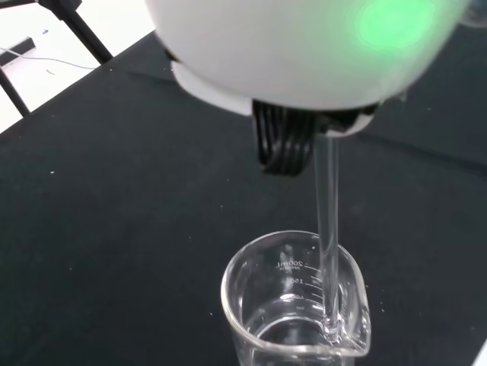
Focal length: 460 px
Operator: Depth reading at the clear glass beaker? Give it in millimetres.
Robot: It's 271 mm away.
